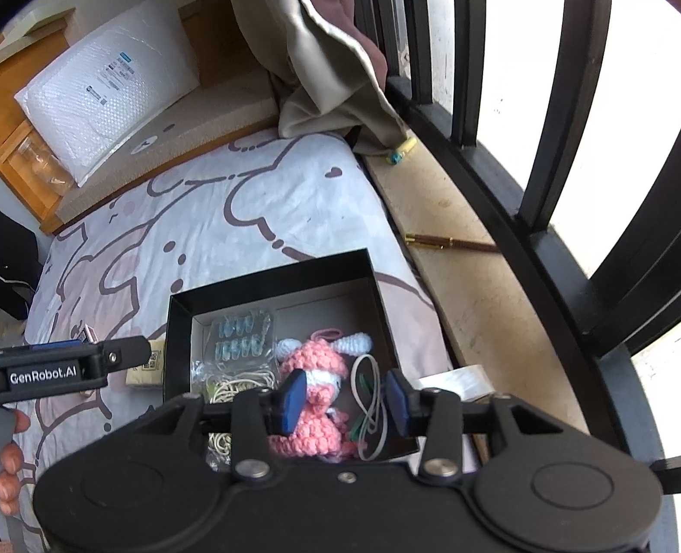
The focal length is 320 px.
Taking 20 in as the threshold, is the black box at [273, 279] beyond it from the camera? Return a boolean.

false

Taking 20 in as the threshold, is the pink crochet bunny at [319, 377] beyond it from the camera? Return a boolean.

false

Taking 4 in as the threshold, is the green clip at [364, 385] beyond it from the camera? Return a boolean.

true

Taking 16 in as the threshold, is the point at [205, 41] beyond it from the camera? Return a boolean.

true

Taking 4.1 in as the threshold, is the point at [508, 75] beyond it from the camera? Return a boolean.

true

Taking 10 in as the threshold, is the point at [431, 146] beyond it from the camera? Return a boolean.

true

